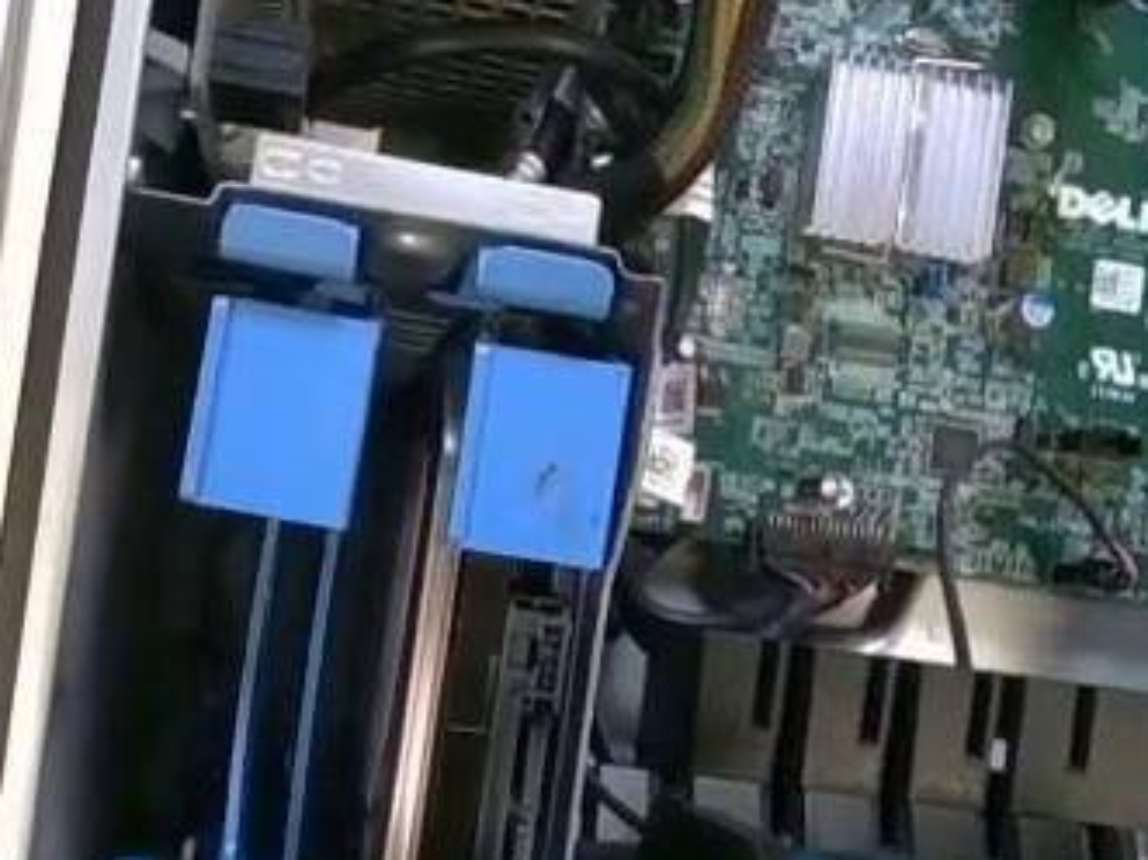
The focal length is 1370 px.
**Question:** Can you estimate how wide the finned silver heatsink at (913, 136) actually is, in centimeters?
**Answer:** 4.4

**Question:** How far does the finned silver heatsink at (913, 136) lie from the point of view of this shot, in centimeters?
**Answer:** 31.4

